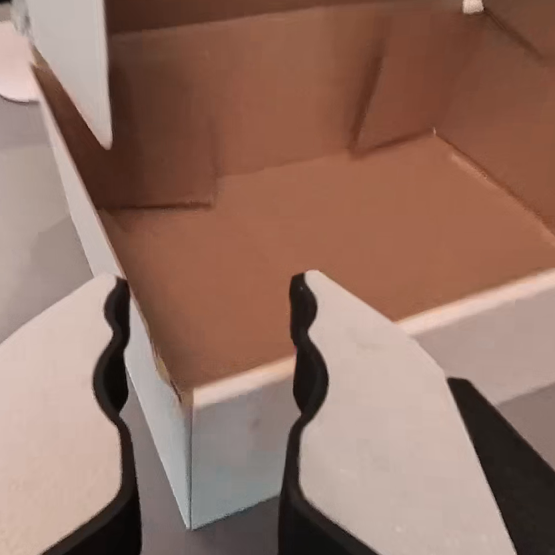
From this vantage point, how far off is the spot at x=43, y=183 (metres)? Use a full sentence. The z-distance from the camera to the spot at x=43, y=183 is 0.380m.
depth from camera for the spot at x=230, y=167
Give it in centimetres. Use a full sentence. The spot at x=230, y=167 appears at a camera distance of 40.2cm.
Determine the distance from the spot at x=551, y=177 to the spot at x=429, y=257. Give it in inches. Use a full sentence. distance from the spot at x=551, y=177 to the spot at x=429, y=257 is roughly 4.1in
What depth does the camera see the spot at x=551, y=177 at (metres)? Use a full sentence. The estimated depth of the spot at x=551, y=177 from the camera is 0.394m.
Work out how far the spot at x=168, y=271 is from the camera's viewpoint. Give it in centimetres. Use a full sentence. The spot at x=168, y=271 appears at a camera distance of 32.9cm.
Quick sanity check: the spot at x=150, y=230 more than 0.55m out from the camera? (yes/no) No
